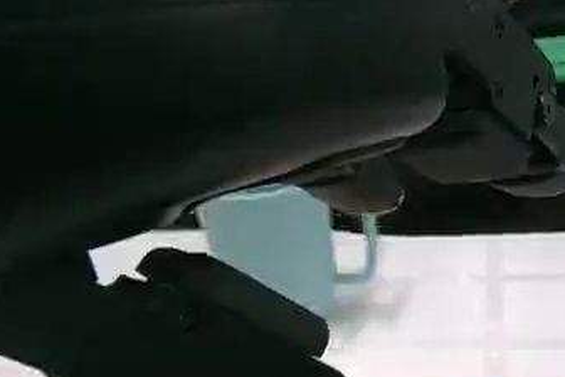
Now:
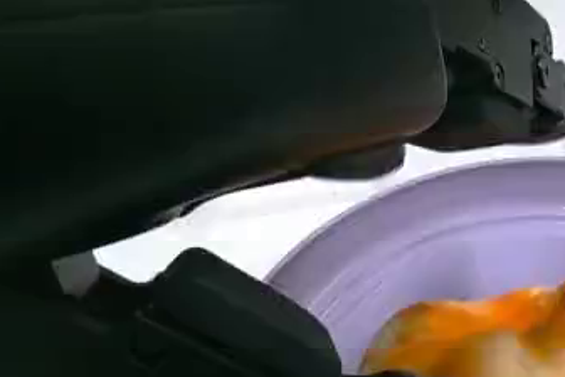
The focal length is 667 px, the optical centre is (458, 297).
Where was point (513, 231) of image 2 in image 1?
out of view
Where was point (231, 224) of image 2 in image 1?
[513, 352]
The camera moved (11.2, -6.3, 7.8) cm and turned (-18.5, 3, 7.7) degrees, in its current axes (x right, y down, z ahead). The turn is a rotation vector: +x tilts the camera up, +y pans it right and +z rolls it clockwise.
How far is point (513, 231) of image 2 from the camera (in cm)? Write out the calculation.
In image 1: out of view, so can't triangulate
Depth ≈ 26.0 cm
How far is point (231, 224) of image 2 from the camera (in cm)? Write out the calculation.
In image 1: (513, 352)
Lens distortion: small
With the camera's turn undone = (513, 352) rotated by (18.5, -3, -7.7) degrees = (471, 128)
Disparity in x = 471 − 231 = 240 px
Pixels from centre = 471 − 458 = 13 px
Depth = (focal length × move right − pixels from centre × move ahead) ÷ disparity = (667 × 11.2 − 13 × 7.8) ÷ 240 = (7470.4 − 101.4) ÷ 240 = 7369 ÷ 240 = 30.7 cm
